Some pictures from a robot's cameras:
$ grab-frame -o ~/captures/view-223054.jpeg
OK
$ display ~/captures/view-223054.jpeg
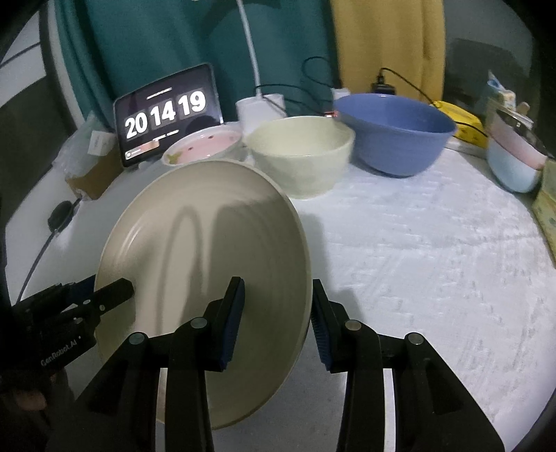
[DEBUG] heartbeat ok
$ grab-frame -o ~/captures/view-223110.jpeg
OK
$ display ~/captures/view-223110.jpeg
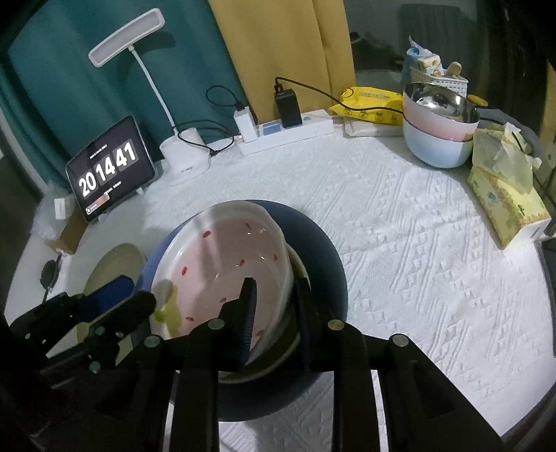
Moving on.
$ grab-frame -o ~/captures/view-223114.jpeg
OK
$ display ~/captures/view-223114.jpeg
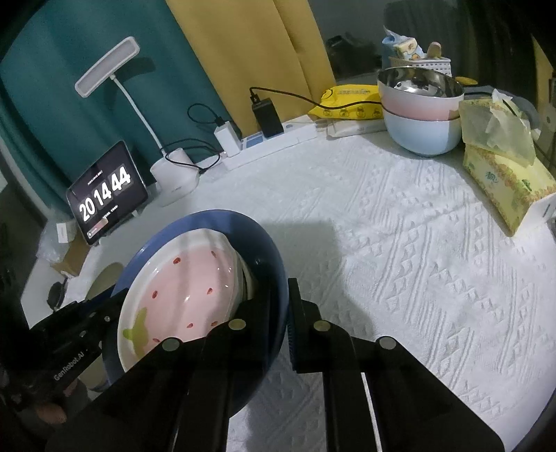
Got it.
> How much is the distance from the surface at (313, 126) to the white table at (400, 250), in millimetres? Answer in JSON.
{"answer_mm": 277}
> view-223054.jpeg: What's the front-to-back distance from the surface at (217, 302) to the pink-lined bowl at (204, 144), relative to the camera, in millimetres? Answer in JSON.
{"answer_mm": 217}
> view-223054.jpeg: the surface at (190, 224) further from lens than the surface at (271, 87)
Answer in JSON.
{"answer": false}
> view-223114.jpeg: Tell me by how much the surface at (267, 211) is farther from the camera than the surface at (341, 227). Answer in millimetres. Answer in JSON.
{"answer_mm": 61}
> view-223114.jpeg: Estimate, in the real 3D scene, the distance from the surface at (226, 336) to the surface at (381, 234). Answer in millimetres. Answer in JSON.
{"answer_mm": 169}
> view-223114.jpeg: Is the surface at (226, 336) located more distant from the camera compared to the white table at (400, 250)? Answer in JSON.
{"answer": false}
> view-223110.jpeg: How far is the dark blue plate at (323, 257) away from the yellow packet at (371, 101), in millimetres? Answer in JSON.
{"answer_mm": 324}
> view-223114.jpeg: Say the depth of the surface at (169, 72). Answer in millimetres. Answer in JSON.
{"answer_mm": 312}
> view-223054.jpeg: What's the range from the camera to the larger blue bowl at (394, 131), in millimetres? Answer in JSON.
{"answer_mm": 168}
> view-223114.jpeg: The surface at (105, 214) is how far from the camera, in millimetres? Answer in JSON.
{"answer_mm": 408}
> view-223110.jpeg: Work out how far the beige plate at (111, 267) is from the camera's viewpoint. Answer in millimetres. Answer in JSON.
{"answer_mm": 254}
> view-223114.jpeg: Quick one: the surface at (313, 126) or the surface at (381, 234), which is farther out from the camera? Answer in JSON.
{"answer": "surface at (313, 126)"}
